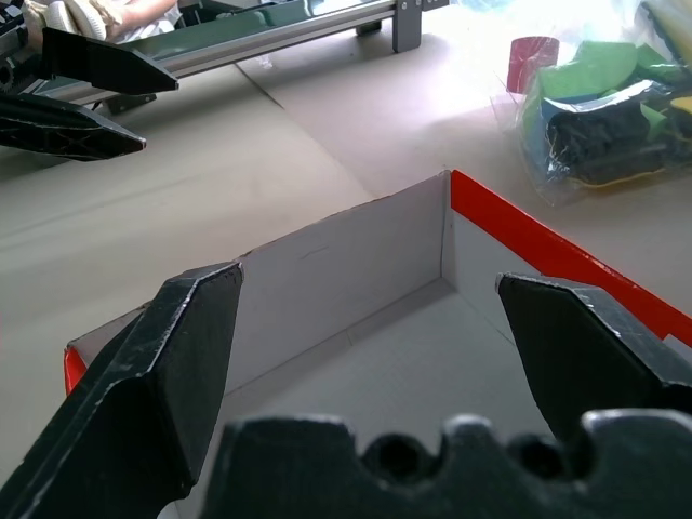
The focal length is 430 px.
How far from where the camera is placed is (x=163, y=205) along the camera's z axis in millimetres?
373

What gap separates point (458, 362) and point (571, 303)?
178 millimetres

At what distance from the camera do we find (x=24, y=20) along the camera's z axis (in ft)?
0.764

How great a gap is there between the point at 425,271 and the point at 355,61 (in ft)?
1.353

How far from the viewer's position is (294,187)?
37.8 cm

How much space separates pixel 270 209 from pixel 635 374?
32.0cm

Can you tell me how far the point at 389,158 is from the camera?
40.0 cm

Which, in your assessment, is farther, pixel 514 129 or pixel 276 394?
pixel 514 129

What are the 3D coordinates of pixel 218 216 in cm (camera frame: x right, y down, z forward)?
(-10.3, -3.4, 35.5)

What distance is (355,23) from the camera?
20.98 inches

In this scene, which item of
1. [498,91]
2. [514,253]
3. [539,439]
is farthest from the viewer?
[498,91]

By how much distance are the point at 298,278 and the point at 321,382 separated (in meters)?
0.064

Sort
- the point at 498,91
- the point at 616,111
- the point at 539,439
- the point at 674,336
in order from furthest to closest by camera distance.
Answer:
1. the point at 498,91
2. the point at 616,111
3. the point at 674,336
4. the point at 539,439

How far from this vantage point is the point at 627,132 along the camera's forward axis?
0.324 meters

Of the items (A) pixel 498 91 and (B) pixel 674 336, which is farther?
(A) pixel 498 91

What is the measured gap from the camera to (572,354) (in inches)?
2.89

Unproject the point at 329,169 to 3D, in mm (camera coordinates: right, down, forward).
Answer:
(-12, -83, 396)

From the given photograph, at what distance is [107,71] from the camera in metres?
0.256

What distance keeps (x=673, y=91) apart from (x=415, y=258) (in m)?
0.263

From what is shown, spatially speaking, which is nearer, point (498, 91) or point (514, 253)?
point (514, 253)

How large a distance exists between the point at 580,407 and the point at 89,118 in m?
0.226

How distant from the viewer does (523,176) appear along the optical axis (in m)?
0.360

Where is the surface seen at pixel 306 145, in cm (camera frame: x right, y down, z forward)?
(-3.6, -11.4, 42.9)
